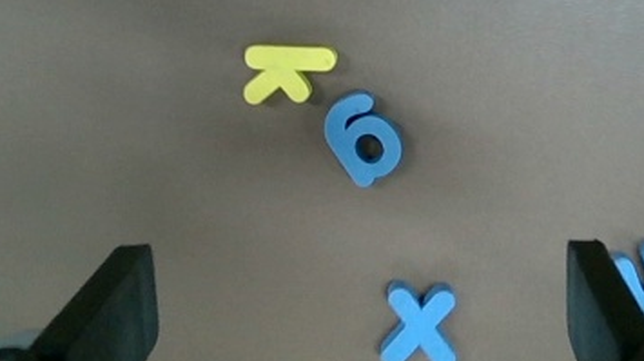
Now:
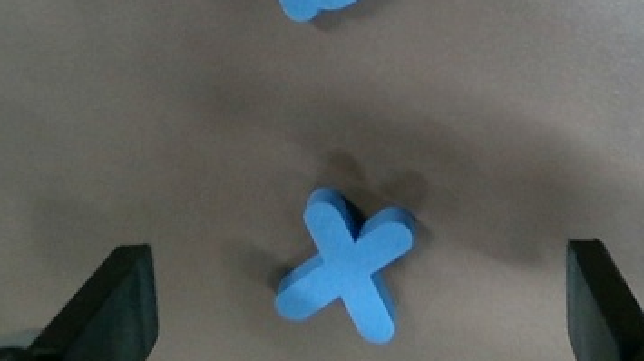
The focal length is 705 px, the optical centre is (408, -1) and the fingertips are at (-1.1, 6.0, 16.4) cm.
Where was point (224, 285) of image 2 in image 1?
[344, 356]
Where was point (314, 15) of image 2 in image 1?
[372, 181]
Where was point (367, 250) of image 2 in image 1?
[430, 313]
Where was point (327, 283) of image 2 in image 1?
[410, 339]
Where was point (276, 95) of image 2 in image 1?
[356, 231]
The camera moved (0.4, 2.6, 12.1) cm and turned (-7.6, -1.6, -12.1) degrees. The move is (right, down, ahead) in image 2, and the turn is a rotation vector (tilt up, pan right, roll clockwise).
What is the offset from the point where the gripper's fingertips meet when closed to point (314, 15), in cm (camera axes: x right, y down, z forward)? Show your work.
Match in image 1: (372, 181)
Lens distortion: small
With the camera's turn undone = (372, 181) rotated by (7.6, 1.6, 12.1) degrees = (366, 75)
Parallax in y = 75 - 15 = 60 px
Pixels from centre = 75 - (-1) = 76 px
Depth = (focal length * move down - pixels from centre * move ahead) / parallax = (705 * 2.6 - 76 * 12.1) / 60 = (1833 - 919.6) / 60 = 913.4 / 60 = 15.2 cm
Right of the camera = (x - centre x) * depth / focal length = (314 - 408) * 15.2 / 705 = -2.0 cm
Down from the camera = (y - centre y) * depth / focal length = (15 - (-1)) * 15.2 / 705 = 0.3 cm
From the fingertips = (right, down, depth) - fingertips = (-2.0, 0.3, 15.2) - (-1.1, 6.0, 16.4) = (-0.9, -5.7, -1.2) cm
Between the fingers? no
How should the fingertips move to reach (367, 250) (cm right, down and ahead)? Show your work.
Match in image 1: (430, 313)
Lens distortion: small
With the camera's turn undone = (430, 313) rotated by (7.6, 1.6, 12.1) degrees = (394, 207)
Parallax in y = 207 - 250 = -43 px
Pixels from centre = 207 - (-1) = 208 px
Depth = (focal length * move down - pixels from centre * move ahead) / parallax = (705 * 2.6 - 208 * 12.1) / (-43) = (1833 - 2516.8) / (-43) = -683.8 / (-43) = 15.9 cm
Right of the camera = (x - centre x) * depth / focal length = (367 - 408) * 15.9 / 705 = -0.9 cm
Down from the camera = (y - centre y) * depth / focal length = (250 - (-1)) * 15.9 / 705 = 5.7 cm
From the fingertips = (right, down, depth) - fingertips = (-0.9, 5.7, 15.9) - (-1.1, 6.0, 16.4) = (0.2, -0.3, -0.5) cm
Between the fingers? yes
